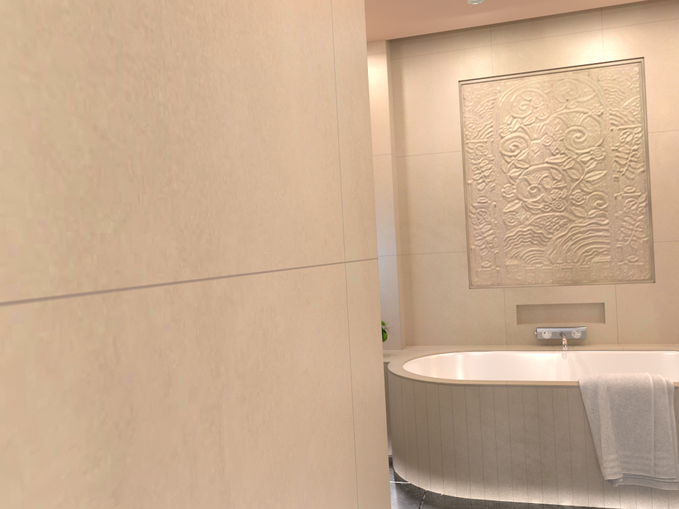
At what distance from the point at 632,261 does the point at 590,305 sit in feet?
1.16

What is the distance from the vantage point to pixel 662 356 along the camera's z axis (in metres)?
3.29

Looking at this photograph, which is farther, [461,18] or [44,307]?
[461,18]

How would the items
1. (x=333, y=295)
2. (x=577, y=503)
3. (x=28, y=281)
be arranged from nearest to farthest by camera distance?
(x=28, y=281), (x=333, y=295), (x=577, y=503)

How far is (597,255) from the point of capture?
3558 millimetres

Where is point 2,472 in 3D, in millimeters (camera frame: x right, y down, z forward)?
(-140, 91, 245)

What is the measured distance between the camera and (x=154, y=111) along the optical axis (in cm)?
37

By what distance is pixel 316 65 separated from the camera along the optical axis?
0.70 m

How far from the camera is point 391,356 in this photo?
349 cm

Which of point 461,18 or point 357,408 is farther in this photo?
point 461,18

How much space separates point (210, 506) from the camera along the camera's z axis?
16.1 inches

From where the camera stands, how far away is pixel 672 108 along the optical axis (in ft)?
11.2

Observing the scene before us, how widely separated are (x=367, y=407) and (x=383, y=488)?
0.55ft

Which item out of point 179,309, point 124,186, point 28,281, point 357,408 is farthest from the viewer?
point 357,408

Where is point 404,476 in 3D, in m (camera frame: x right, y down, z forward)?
(0.33, 1.13, 2.99)

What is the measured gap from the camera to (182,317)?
0.39 metres

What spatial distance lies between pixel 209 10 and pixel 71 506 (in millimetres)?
345

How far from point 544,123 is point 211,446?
360cm

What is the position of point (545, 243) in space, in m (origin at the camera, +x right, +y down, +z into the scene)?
(1.27, -0.07, 3.64)

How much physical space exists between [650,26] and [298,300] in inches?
144

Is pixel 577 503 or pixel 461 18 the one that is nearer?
pixel 577 503

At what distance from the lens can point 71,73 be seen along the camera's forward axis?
11.7 inches

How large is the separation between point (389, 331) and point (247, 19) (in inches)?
122
